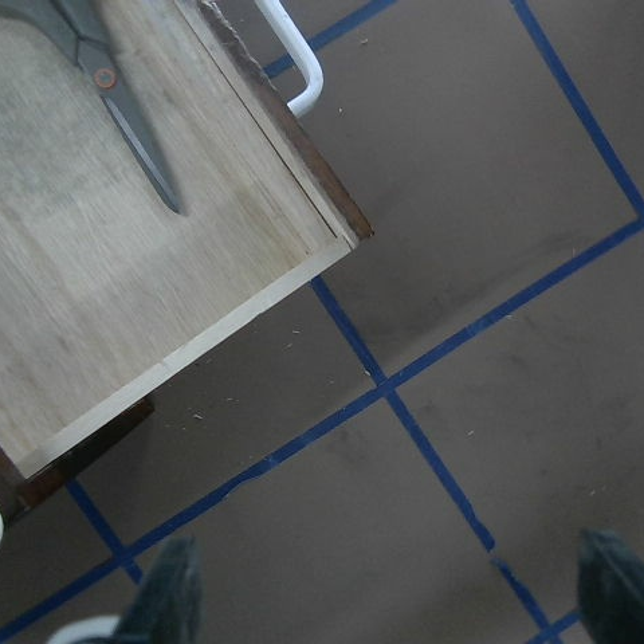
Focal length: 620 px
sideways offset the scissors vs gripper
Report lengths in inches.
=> 6.1 inches left
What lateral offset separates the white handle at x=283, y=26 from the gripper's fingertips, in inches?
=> 1.6 inches left
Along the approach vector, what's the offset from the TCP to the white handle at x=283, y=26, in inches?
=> about 7.1 inches
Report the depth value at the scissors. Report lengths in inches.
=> about 13.0 inches
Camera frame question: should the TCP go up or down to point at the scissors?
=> up
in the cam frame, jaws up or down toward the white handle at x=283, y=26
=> up
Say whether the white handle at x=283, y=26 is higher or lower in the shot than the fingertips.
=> higher
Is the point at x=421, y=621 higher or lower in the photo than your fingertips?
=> lower
